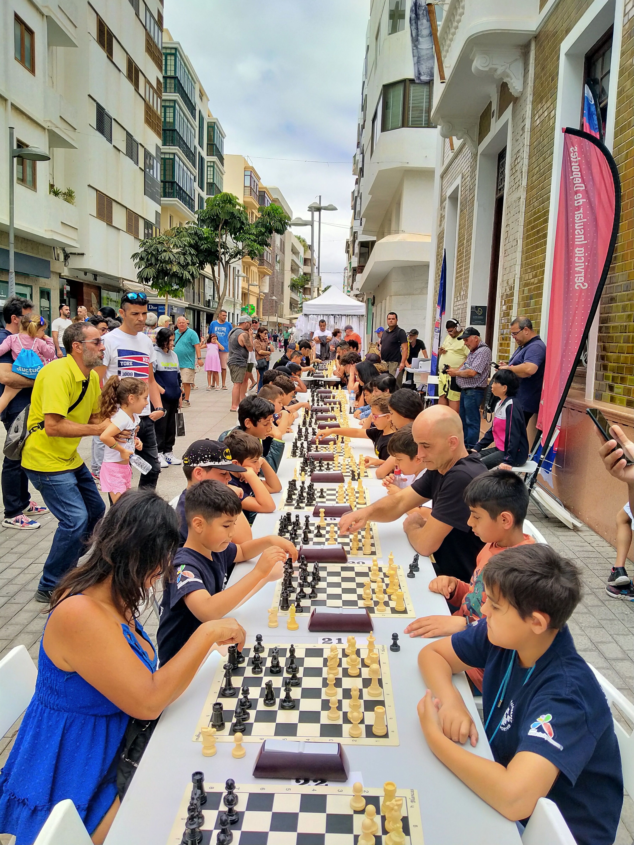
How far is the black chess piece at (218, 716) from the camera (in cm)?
177.9
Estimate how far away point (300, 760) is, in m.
1.587
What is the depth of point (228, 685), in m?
1.937
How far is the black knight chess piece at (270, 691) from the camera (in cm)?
188.2
